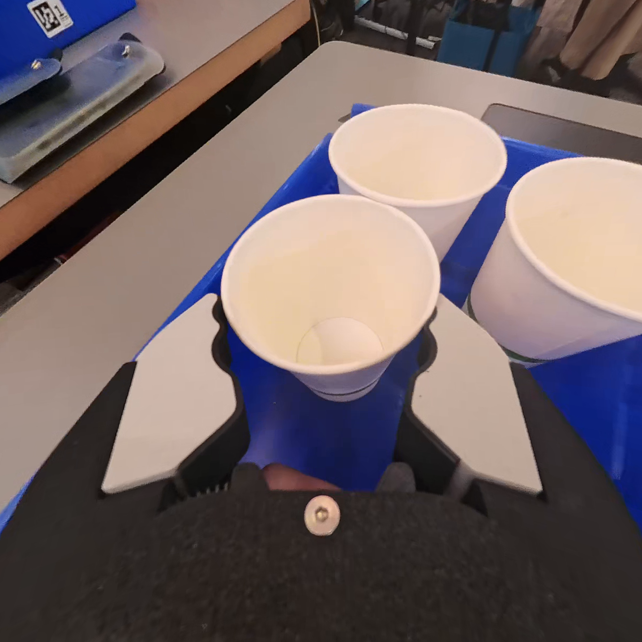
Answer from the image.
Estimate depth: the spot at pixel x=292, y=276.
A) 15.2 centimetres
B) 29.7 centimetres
A
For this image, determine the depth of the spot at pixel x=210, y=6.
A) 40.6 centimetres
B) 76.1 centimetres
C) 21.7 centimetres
A
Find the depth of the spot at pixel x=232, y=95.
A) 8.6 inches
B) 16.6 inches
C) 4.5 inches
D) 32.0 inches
B
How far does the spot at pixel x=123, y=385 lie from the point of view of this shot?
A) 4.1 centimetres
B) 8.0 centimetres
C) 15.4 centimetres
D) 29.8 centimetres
B
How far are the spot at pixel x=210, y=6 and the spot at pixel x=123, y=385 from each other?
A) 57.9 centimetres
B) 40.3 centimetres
A
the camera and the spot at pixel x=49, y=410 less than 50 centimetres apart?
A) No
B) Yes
B
